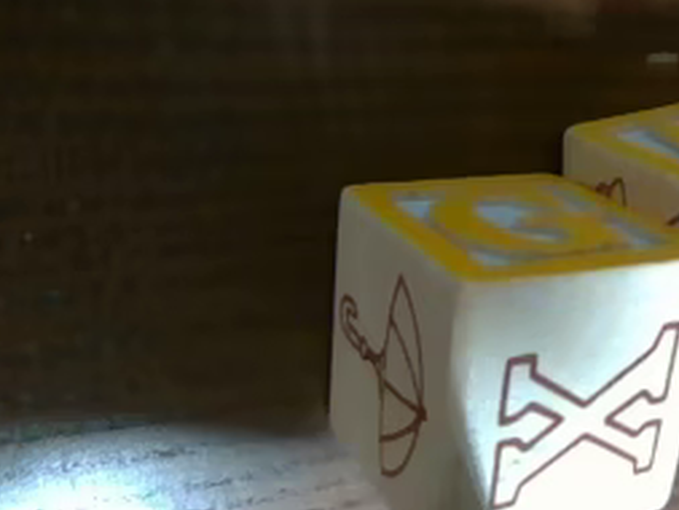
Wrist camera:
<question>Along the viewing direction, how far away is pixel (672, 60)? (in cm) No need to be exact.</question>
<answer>approx. 11 centimeters</answer>
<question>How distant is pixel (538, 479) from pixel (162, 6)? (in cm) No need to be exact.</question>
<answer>approx. 6 centimeters</answer>
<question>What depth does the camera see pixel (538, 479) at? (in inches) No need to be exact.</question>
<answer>approx. 3 inches</answer>
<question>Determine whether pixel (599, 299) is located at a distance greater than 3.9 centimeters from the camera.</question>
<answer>yes</answer>
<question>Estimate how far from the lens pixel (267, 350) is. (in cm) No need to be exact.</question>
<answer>approx. 10 centimeters</answer>
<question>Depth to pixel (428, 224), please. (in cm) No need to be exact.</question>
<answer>approx. 9 centimeters</answer>
